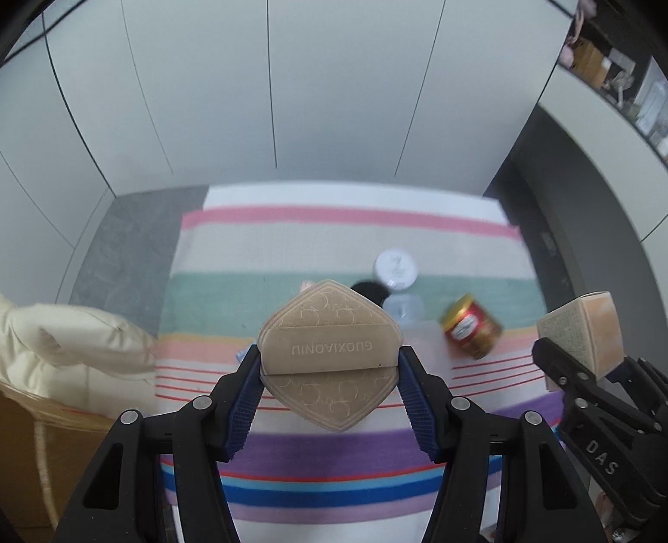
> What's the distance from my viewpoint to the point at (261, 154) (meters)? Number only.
0.902
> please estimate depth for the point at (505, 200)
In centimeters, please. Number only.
116.6
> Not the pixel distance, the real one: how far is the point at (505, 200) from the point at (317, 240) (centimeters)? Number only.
128.4
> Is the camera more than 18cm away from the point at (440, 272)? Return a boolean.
true
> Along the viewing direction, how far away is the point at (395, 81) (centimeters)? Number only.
64.3
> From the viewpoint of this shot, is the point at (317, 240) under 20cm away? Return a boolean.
false
